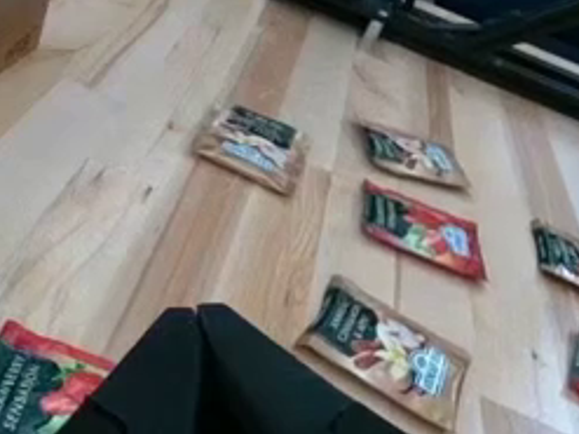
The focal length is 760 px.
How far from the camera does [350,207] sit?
1.528ft

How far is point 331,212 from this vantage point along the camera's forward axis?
1.482ft

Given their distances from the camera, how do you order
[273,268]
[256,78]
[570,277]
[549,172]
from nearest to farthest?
1. [273,268]
2. [570,277]
3. [256,78]
4. [549,172]

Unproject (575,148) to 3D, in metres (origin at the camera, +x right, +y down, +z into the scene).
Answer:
(0.235, -0.058, 0.704)

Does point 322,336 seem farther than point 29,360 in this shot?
Yes

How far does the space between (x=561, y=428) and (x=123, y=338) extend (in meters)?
0.21

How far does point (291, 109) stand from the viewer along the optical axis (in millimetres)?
541

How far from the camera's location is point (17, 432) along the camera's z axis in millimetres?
244

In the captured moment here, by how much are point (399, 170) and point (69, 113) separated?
0.22 metres

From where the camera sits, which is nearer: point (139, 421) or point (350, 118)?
point (139, 421)

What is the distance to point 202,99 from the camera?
498mm

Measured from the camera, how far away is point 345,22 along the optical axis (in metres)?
0.73

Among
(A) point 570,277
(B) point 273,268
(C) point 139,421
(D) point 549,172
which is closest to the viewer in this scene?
(C) point 139,421

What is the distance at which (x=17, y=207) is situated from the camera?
33.8cm

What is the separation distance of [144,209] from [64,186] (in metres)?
0.04

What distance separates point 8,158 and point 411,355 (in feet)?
0.71

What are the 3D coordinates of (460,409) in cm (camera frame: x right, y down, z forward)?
(7.4, 8.6, 36.2)

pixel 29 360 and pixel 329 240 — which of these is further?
pixel 329 240

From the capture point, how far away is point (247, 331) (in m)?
0.10

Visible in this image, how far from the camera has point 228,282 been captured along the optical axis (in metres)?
0.36

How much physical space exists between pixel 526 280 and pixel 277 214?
6.19 inches

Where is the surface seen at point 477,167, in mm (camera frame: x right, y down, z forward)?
(131, -36, 588)

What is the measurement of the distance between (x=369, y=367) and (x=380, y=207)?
14.4 cm
